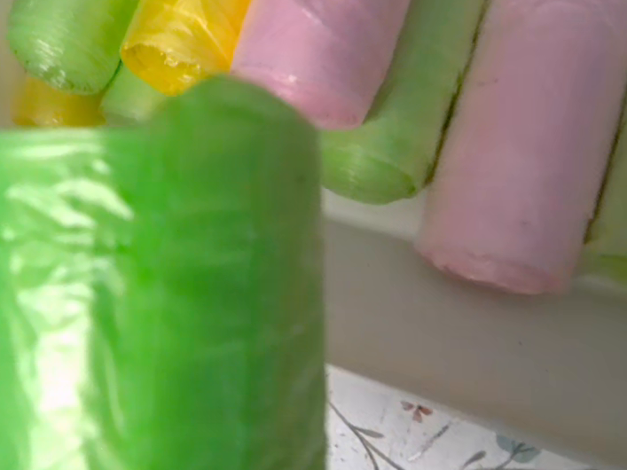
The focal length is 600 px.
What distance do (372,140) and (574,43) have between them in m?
0.069

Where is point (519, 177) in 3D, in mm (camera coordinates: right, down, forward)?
(64, -17, 220)

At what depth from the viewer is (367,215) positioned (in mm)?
269

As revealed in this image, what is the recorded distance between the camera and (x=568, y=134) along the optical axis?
219 millimetres

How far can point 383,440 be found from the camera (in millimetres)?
249

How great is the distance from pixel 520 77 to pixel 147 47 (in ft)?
0.420

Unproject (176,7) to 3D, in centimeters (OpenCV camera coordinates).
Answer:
(-4.9, -7.3, 20.2)

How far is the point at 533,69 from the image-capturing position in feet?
0.744

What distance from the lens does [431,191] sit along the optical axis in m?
0.236

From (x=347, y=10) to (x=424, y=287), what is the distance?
0.113 metres

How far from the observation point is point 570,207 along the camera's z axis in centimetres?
21.5

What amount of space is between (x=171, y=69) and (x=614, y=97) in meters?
0.146

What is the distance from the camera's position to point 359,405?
254 mm

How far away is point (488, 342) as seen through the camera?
0.816 feet

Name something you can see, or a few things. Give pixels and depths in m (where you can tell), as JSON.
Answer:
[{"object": "storage box", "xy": [541, 373], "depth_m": 0.243}, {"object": "green roll", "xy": [135, 391]}]
